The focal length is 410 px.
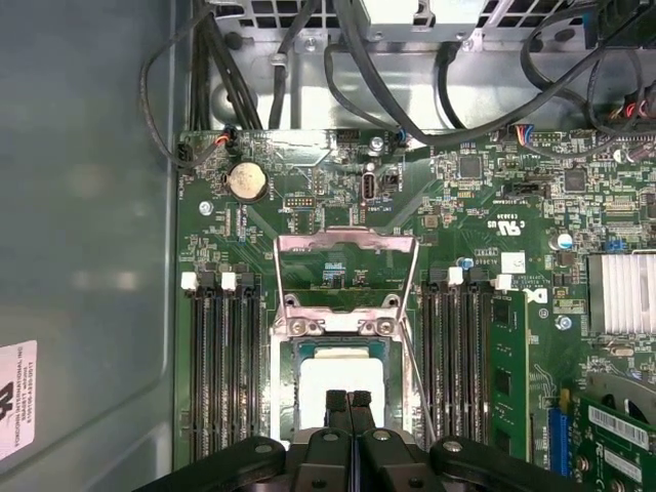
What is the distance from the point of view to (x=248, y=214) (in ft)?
0.735

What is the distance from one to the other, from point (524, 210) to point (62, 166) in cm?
21.6

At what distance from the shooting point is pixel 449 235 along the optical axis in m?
0.223

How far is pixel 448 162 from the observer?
8.87 inches

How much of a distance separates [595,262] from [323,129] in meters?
0.163

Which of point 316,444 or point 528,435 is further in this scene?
point 528,435

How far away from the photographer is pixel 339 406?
14.2 centimetres

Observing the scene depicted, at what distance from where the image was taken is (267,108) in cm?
24.5

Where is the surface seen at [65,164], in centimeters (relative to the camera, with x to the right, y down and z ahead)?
(-8.5, -2.8, 13.1)

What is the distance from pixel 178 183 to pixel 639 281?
0.251 m

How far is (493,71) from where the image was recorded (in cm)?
24.2

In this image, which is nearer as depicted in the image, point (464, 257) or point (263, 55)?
point (464, 257)

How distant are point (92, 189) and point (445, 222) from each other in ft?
0.554

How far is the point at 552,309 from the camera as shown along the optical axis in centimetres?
22.0

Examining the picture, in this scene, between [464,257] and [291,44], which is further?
[291,44]

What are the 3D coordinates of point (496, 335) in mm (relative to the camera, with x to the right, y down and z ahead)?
(87, 43, 205)

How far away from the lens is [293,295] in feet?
0.725

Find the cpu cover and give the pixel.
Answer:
(349,237)
